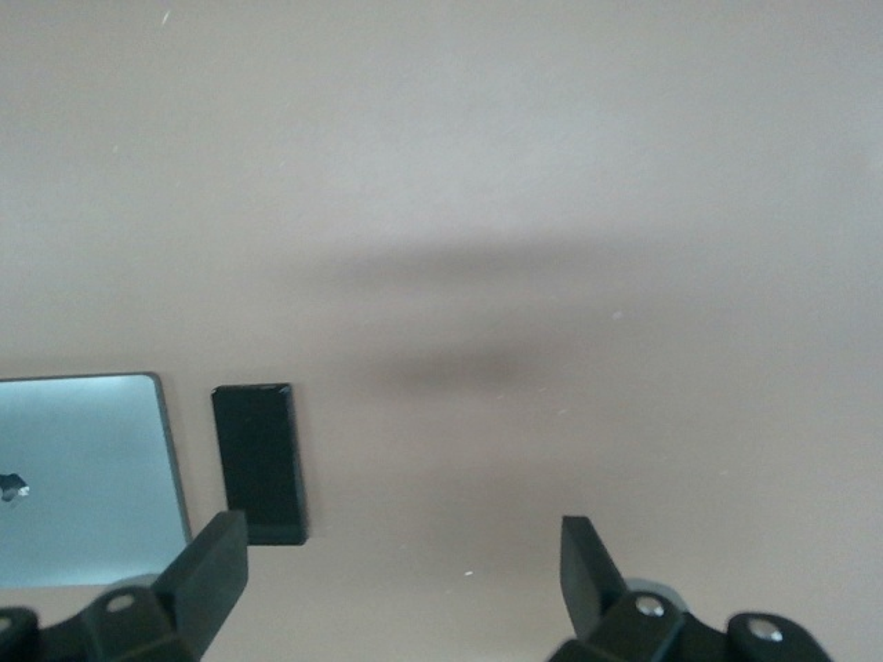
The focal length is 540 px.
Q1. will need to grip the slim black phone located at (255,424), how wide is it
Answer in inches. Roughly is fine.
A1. Around 3 inches

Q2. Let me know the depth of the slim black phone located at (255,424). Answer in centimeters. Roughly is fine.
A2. Around 48 centimeters

